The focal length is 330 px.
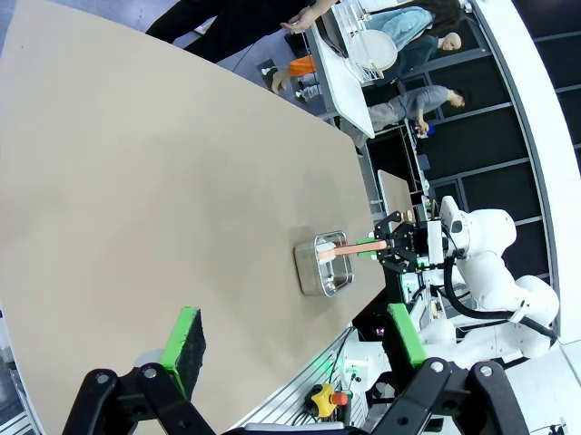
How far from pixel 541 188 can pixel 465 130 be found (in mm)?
1280

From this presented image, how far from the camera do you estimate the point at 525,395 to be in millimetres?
2599

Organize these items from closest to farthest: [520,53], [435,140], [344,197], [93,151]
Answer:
[93,151], [344,197], [520,53], [435,140]

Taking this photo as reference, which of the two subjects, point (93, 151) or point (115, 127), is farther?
point (115, 127)

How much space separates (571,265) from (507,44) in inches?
112.67

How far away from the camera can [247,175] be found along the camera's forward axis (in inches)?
22.71

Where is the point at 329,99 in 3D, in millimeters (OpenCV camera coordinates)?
(158, -490, 1241)

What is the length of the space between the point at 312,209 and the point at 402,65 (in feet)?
7.38

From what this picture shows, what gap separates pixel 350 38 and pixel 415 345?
6.022 ft

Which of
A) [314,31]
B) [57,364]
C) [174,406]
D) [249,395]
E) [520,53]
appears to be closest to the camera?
[174,406]

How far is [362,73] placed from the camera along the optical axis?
1725 mm

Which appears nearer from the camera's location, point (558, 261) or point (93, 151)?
point (93, 151)

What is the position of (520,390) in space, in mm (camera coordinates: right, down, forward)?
(2608, 1898, 2728)

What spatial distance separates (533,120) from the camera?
307.0 cm

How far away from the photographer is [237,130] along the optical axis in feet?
1.89

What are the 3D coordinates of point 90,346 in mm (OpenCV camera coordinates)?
(-200, 124, 272)

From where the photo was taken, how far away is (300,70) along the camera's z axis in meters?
2.59

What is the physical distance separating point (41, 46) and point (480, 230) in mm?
799

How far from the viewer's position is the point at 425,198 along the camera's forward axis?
13.381 feet

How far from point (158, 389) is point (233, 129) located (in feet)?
1.75

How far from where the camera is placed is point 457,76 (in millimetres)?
3756

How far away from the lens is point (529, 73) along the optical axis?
2987mm

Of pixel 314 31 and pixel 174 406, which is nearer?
pixel 174 406
